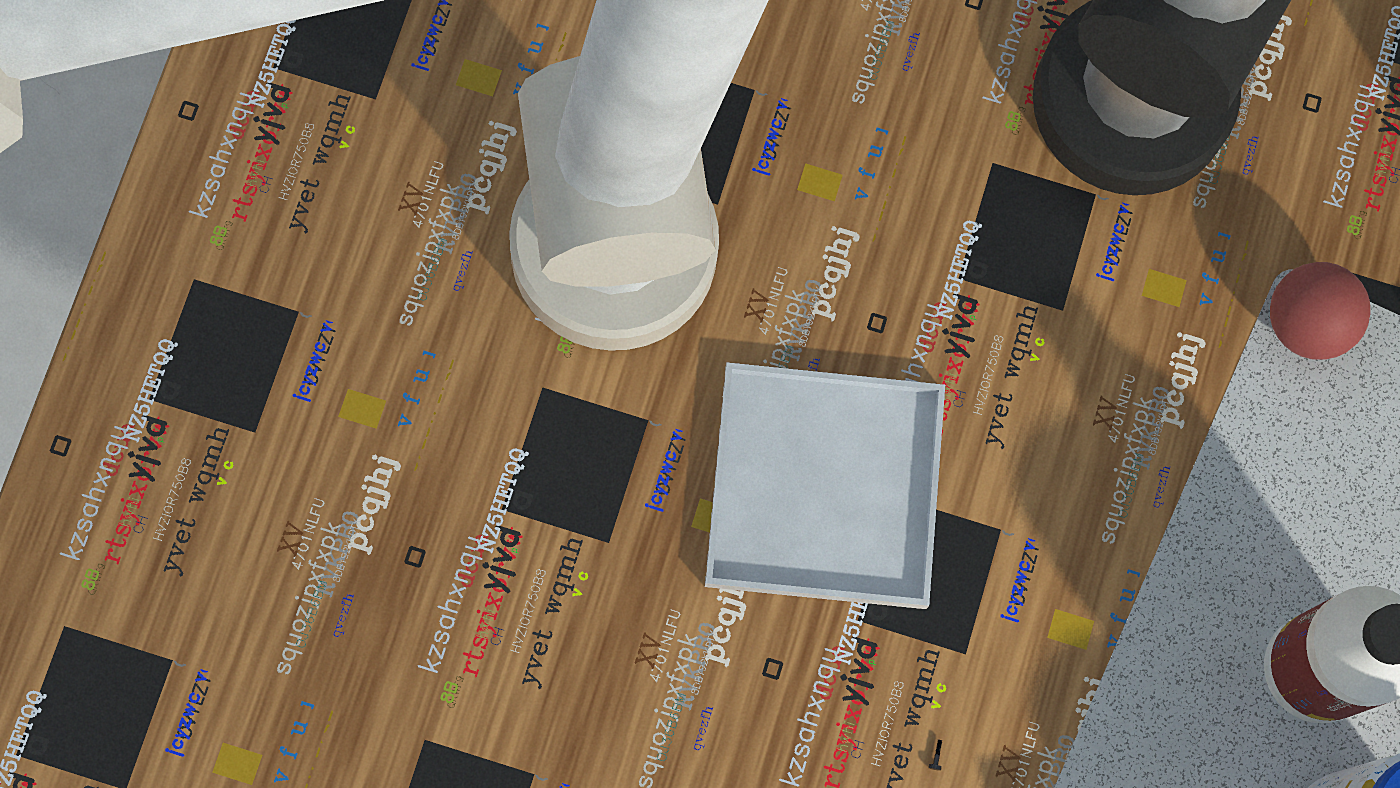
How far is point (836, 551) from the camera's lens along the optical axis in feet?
4.66

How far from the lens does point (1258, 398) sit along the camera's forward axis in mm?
1456

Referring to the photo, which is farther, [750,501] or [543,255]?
[750,501]

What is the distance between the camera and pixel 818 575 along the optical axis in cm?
141.8

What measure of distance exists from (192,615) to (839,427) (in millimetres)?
384

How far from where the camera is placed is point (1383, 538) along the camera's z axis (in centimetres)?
143.9

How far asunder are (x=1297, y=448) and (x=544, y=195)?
1.570ft

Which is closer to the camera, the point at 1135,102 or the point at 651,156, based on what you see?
the point at 651,156

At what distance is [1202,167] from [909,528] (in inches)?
10.98

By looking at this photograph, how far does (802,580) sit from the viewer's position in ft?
4.65

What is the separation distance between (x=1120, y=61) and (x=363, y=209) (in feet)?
1.47

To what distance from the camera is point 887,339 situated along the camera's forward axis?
4.775 feet

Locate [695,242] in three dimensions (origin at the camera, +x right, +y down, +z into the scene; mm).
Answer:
(-2, -79, 1289)

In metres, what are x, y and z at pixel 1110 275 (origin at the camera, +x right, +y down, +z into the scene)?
(0.243, -0.070, 1.470)

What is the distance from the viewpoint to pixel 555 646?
4.610 feet

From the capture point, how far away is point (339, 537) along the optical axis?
141.4 centimetres

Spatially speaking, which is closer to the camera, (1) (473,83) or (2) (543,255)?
(2) (543,255)

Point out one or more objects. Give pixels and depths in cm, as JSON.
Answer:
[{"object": "bottle", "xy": [1337, 656], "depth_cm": 130.7}]
